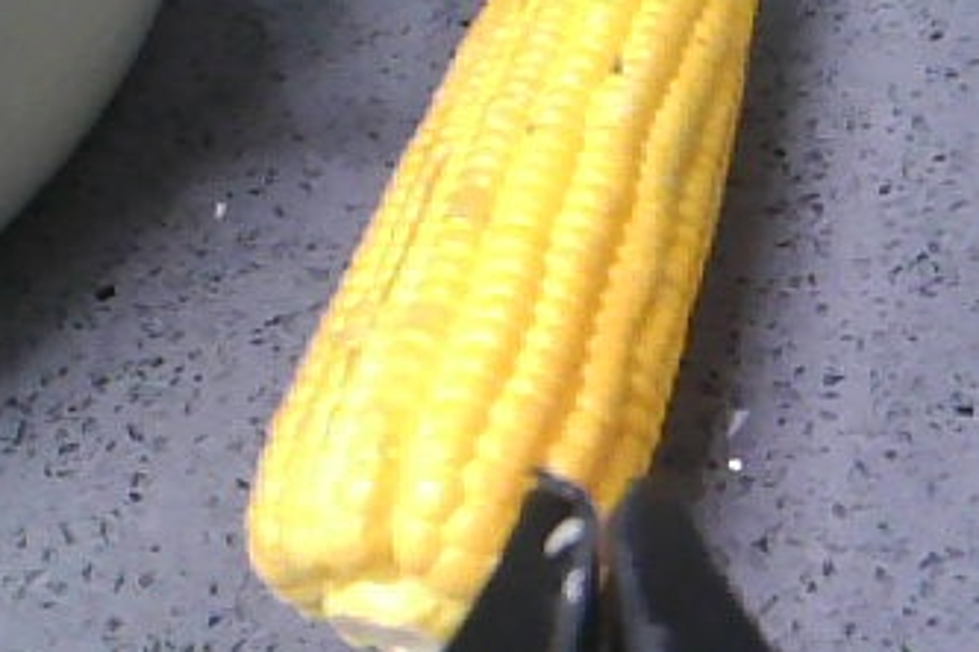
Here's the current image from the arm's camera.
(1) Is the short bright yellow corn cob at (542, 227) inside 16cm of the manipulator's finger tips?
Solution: Yes.
